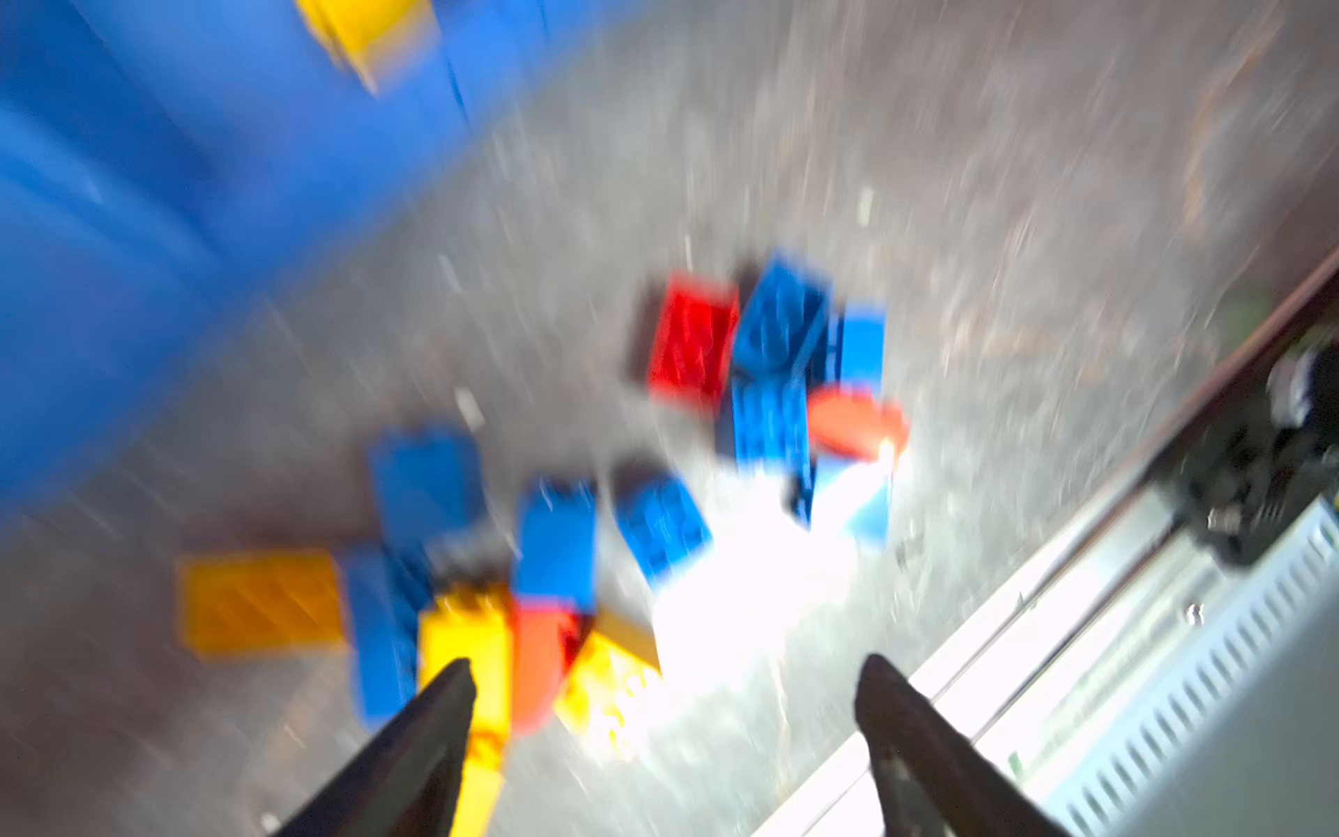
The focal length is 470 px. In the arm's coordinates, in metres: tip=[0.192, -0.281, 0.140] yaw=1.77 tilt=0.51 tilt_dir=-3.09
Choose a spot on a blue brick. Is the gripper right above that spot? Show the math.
Blue brick: at (662, 524)
Where the gripper would land: (639, 561)
Gap right in the image ≈ 0.009 m
Gap up in the image ≈ 0.014 m
Image right, in the arm's axes = (cos(yaw), sin(yaw)) = (cos(1.77), sin(1.77)) = (-0.198, 0.980)
Image up, in the arm's axes = (-sin(yaw), cos(yaw)) = (-0.980, -0.198)
Move = gap right · image right + gap up · image up = 0.009 · (-0.198, 0.980) + 0.014 · (-0.980, -0.198) = (-0.016, 0.006) m
Goal = tip + move = (0.192, -0.281) + (-0.016, 0.006) = (0.176, -0.275) m
Length of the move = √((-0.016)² + 0.006²) = 0.017 m
Lined up (within 0.02 m)? 0.017 < 0.02, so yes
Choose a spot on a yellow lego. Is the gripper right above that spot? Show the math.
Yellow lego: at (258, 600)
Where the gripper would land: (639, 561)
Gap right in the image ≈ -0.154 m
Gap up in the image ≈ -0.015 m
Image right, in the arm's axes = (cos(yaw), sin(yaw)) = (cos(1.77), sin(1.77)) = (-0.198, 0.980)
Image up, in the arm's axes = (-sin(yaw), cos(yaw)) = (-0.980, -0.198)
Move = gap right · image right + gap up · image up = -0.154 · (-0.198, 0.980) + (-0.015) · (-0.980, -0.198) = (0.045, -0.148) m
Goal = tip + move = (0.192, -0.281) + (0.045, -0.148) = (0.237, -0.429) m
Length of the move = √(0.045² + (-0.148)²) = 0.155 m
Lined up (within 0.02 m)? 0.155 ≥ 0.02, so no
